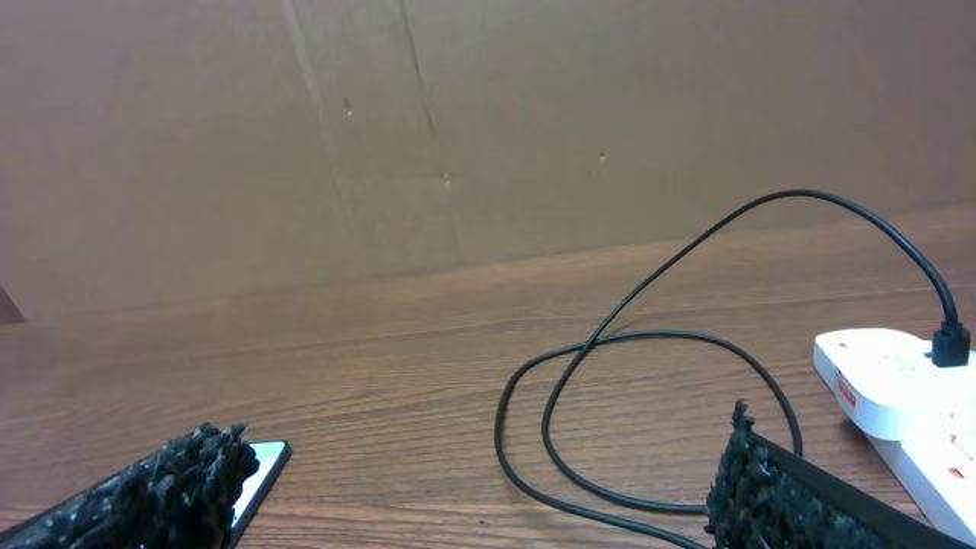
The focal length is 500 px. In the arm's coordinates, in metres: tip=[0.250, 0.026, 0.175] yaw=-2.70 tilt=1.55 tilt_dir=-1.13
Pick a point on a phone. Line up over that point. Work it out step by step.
Phone: pixel (272, 450)
Spot straight below the gripper: below the picture
Gap right in the picture ≈ -0.212 m
Gap up in the picture ≈ 0.221 m
Picture right, in the arm's axes = (cos(yaw), sin(yaw)) = (cos(-2.70), sin(-2.70)) = (-0.904, -0.427)
Picture up, in the arm's axes = (-sin(yaw), cos(yaw)) = (0.427, -0.904)
Move = gap right × picture right + gap up × picture up = -0.212 × (-0.904, -0.427) + 0.221 × (0.427, -0.904) = (0.286, -0.109) m
New position = tip + move = (0.250, 0.026) + (0.286, -0.109) = (0.536, -0.083) m
Length of the move = √(0.286² + (-0.109)²) = 0.306 m
Lined up before moving (within 0.02 m)? 0.306 ≥ 0.02, so no
